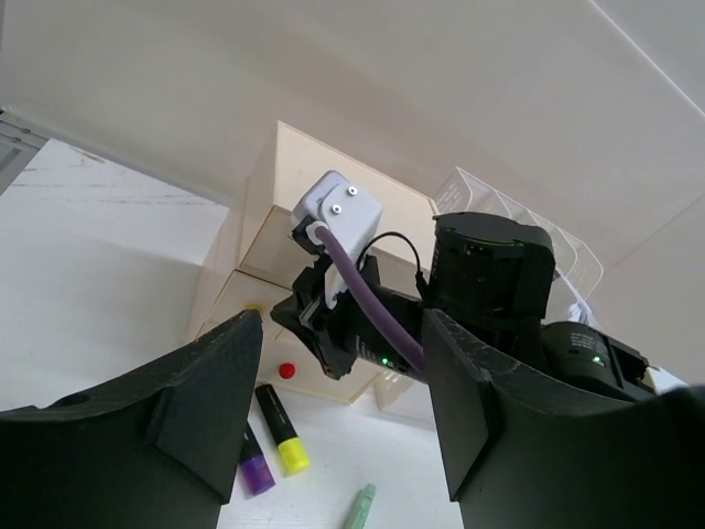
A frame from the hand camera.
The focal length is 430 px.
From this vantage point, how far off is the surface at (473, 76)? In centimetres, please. About 66.0 centimetres from the camera.
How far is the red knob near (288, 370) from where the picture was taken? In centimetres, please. I'd estimate 50.0 centimetres.
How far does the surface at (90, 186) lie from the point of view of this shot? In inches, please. About 23.1 inches.
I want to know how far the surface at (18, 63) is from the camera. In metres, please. Maybe 0.573 metres.
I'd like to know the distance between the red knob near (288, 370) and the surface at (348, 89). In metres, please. Roughly 0.423 metres.
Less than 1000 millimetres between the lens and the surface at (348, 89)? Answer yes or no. yes
